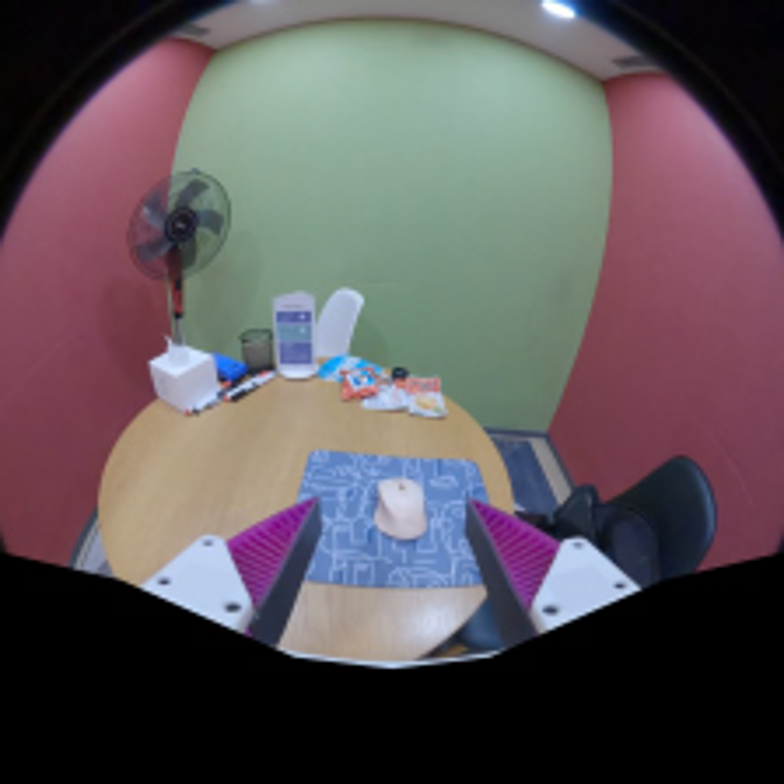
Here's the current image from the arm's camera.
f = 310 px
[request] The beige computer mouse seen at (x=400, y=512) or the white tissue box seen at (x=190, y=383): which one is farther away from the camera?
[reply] white tissue box
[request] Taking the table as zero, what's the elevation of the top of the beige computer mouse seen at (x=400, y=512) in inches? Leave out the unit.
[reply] 1.8
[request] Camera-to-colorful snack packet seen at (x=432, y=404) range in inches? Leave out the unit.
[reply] 27.5
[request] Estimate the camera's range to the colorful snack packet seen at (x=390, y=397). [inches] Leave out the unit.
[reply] 27.7
